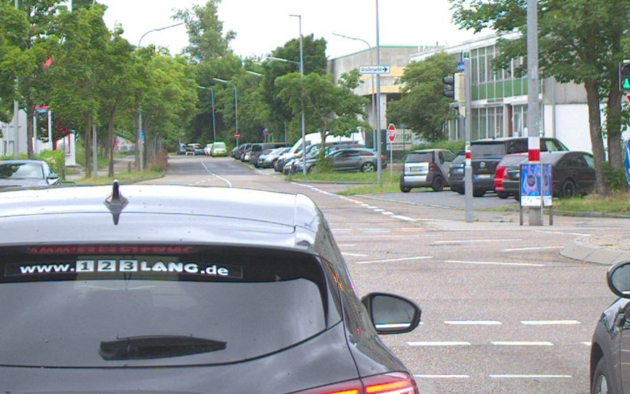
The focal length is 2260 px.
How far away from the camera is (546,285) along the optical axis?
987 inches

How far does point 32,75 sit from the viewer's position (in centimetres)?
6695

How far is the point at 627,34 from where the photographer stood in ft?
190

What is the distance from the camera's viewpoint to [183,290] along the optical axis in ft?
18.8

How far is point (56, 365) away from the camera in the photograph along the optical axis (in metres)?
5.39

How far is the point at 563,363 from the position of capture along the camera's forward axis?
17234 mm

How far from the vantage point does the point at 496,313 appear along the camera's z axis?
2183 cm

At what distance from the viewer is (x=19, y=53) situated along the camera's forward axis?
67734 millimetres

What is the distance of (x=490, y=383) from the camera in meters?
15.7
